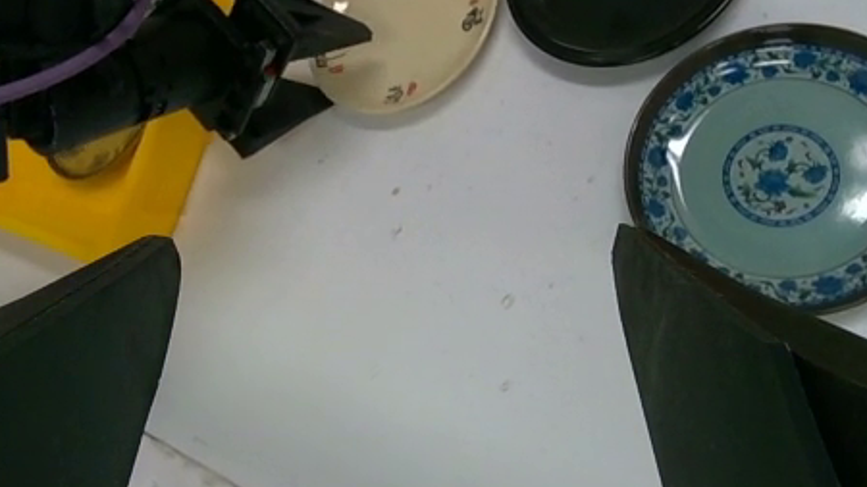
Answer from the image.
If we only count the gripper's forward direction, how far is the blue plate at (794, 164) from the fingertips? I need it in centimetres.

That'd be 15.4 cm.

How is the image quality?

The image is a bit soft, with bright glare on some shiny surfaces.

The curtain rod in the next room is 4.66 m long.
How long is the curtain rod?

4.66 m

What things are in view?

A blue floral plate, a cream plate, a black round dish, a yellow container, a black robot gripper and dark gripper fingers on a white table are in view.

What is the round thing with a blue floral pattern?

It is a plate with a dark rim.

